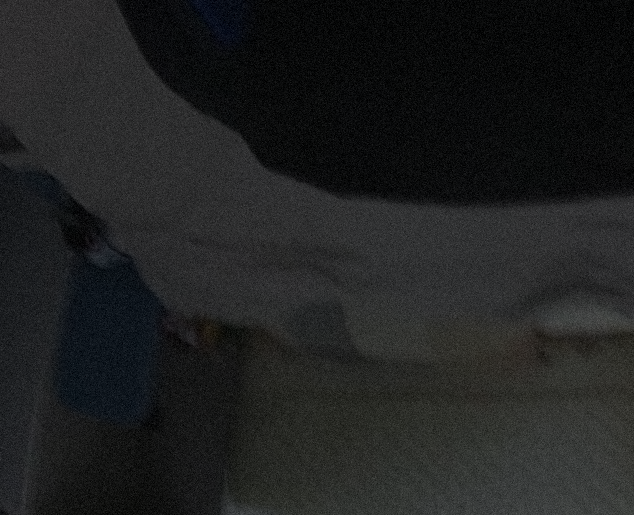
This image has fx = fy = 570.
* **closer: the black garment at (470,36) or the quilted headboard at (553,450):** the black garment
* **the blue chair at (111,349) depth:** 133 cm
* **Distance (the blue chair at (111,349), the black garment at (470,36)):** 122 cm
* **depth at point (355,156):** 48 cm
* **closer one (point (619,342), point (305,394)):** point (619,342)
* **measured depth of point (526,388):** 129 cm
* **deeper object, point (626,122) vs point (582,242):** point (582,242)
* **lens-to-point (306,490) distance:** 140 cm
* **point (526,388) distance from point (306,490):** 63 cm
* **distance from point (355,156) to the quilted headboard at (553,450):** 105 cm
